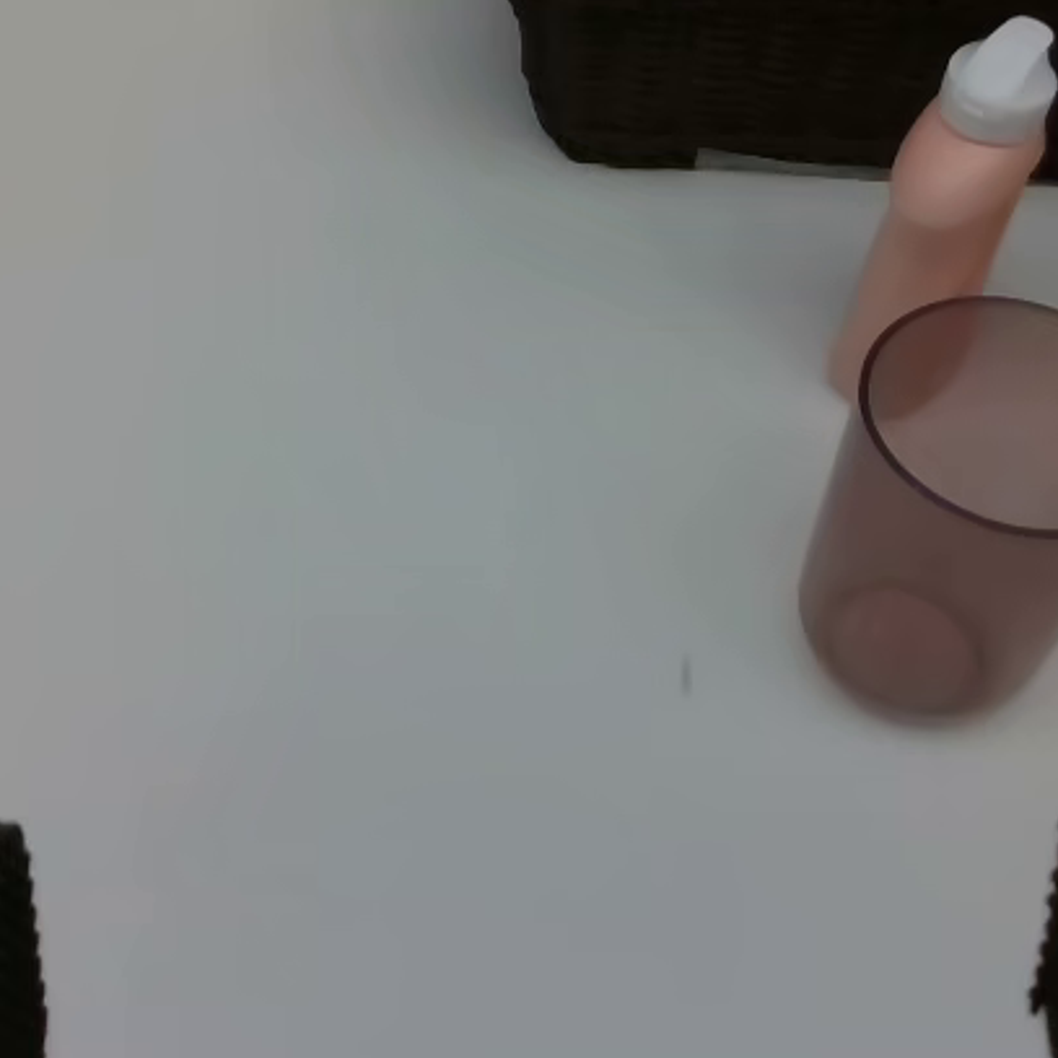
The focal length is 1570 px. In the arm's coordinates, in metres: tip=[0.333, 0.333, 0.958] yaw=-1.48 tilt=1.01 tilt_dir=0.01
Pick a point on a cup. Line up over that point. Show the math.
Cup: pixel (1007, 455)
Going straight down, the gripper lands: below the picture
Error right in the picture ≈ 0.143 m
Error up in the picture ≈ 0.173 m
Picture right, in the arm's axes = (cos(yaw), sin(yaw)) = (cos(-1.48), sin(-1.48)) = (0.091, -0.996)
Picture up, in the arm's axes = (-sin(yaw), cos(yaw)) = (0.996, 0.091)
Move = error right × picture right + error up × picture up = 0.143 × (0.091, -0.996) + 0.173 × (0.996, 0.091) = (0.185, -0.127) m
Target = tip + move = (0.333, 0.333) + (0.185, -0.127) = (0.518, 0.206) m
Length of the move = √(0.185² + (-0.127)²) = 0.224 m
Lined up already (within 0.02 m)? 0.224 ≥ 0.02, so no
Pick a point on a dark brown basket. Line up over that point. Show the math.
Dark brown basket: pixel (771, 1)
Going straight down, the gripper lands: below the picture
Error right in the picture ≈ 0.101 m
Error up in the picture ≈ 0.325 m
Picture right, in the arm's axes = (cos(yaw), sin(yaw)) = (cos(-1.48), sin(-1.48)) = (0.091, -0.996)
Picture up, in the arm's axes = (-sin(yaw), cos(yaw)) = (0.996, 0.091)
Move = error right × picture right + error up × picture up = 0.101 × (0.091, -0.996) + 0.325 × (0.996, 0.091) = (0.333, -0.071) m
Target = tip + move = (0.333, 0.333) + (0.333, -0.071) = (0.666, 0.262) m
Length of the move = √(0.333² + (-0.071)²) = 0.340 m
Lined up already (within 0.02 m)? 0.340 ≥ 0.02, so no
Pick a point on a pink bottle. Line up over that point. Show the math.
Pink bottle: pixel (965, 162)
Going straight down, the gripper lands: below the picture
Error right in the picture ≈ 0.139 m
Error up in the picture ≈ 0.247 m
Picture right, in the arm's axes = (cos(yaw), sin(yaw)) = (cos(-1.48), sin(-1.48)) = (0.091, -0.996)
Picture up, in the arm's axes = (-sin(yaw), cos(yaw)) = (0.996, 0.091)
Move = error right × picture right + error up × picture up = 0.139 × (0.091, -0.996) + 0.247 × (0.996, 0.091) = (0.259, -0.116) m
Target = tip + move = (0.333, 0.333) + (0.259, -0.116) = (0.592, 0.217) m
Length of the move = √(0.259² + (-0.116)²) = 0.284 m
Lined up already (within 0.02 m)? 0.284 ≥ 0.02, so no
